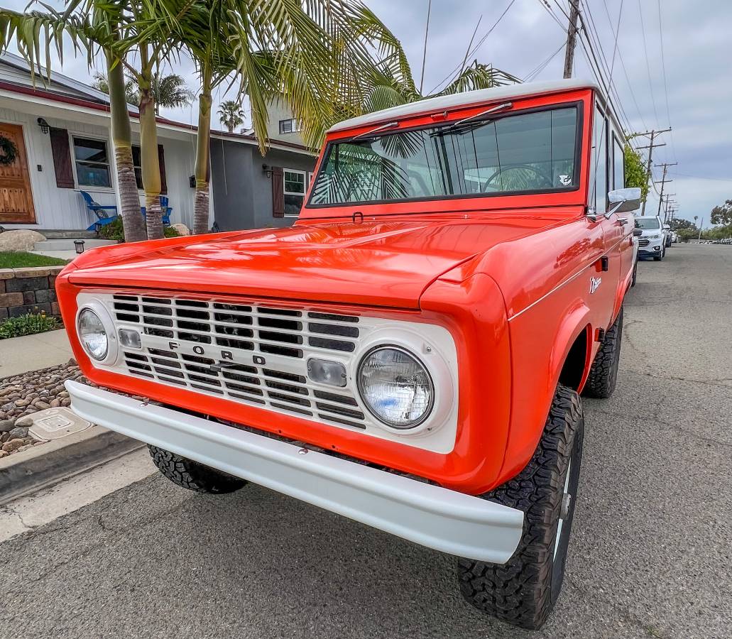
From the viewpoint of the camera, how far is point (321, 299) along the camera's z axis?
1244 millimetres

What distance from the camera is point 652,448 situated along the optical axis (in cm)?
291

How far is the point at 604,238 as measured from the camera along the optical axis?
7.79 ft

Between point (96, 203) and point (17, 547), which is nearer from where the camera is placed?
point (17, 547)

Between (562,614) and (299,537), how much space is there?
1.09 m

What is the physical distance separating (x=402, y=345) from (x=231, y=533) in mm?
1522

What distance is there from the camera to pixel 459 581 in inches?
58.2

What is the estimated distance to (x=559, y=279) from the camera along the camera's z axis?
1490 mm

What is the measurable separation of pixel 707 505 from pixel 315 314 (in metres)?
2.28

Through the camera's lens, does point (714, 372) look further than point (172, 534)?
Yes

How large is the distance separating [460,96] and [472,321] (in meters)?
2.02

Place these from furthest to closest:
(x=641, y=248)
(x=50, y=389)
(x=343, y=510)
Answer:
(x=641, y=248), (x=50, y=389), (x=343, y=510)

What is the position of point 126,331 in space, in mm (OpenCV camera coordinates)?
(-908, 44, 1804)

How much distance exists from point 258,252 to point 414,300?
0.70 metres

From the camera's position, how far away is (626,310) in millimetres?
7680

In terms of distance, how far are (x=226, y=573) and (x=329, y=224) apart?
1.76 meters

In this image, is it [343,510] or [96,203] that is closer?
[343,510]

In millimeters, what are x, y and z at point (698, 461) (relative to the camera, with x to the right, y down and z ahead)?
(1926, 821, 2764)

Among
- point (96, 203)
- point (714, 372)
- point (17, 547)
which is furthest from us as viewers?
point (96, 203)

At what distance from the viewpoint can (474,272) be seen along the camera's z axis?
45.0 inches

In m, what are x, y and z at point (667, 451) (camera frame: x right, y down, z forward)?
(1.81, 0.80, 2.87)

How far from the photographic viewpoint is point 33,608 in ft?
5.86

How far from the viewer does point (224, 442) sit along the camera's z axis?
58.1 inches
